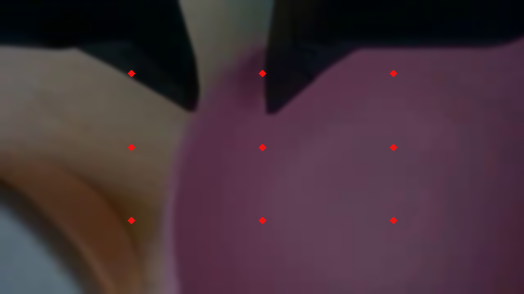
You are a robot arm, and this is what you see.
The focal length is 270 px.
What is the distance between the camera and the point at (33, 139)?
145 millimeters.
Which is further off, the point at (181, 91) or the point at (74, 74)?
The point at (74, 74).
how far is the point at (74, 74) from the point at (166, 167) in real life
71 millimeters.
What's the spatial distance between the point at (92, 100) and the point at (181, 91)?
96 millimeters.
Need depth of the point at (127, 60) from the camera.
62 millimeters.
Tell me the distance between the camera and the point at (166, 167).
154 millimeters.
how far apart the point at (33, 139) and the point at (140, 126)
59 millimeters.
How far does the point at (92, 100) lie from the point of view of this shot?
146 millimeters.
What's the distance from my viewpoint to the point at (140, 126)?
151 millimeters.
